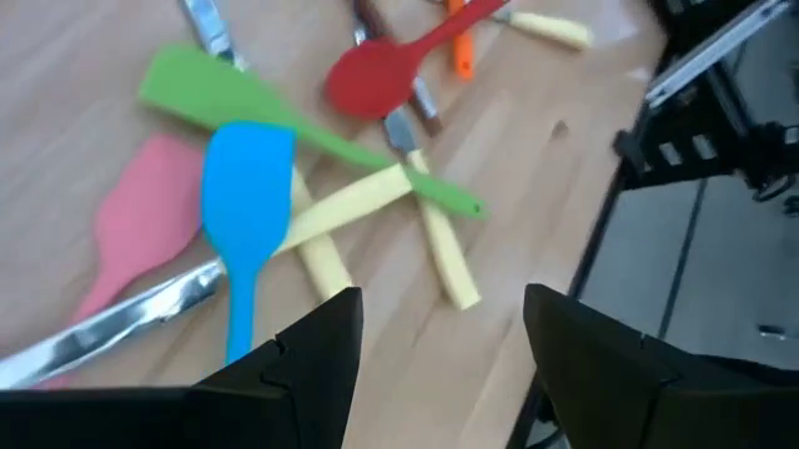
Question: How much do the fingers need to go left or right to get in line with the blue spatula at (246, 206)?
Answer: Left by 0.080 m.

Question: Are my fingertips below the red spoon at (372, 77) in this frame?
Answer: Yep.

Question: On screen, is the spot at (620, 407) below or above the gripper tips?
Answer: Below.

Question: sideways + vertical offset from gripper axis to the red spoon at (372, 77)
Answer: Left by 0.029 m; up by 0.058 m.

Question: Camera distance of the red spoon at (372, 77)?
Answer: 0.241 m.

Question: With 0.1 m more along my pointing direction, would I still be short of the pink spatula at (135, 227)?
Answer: Nope.

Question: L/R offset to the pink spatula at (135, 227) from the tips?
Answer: Left by 0.129 m.

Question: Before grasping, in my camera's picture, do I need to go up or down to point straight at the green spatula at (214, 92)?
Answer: Up.

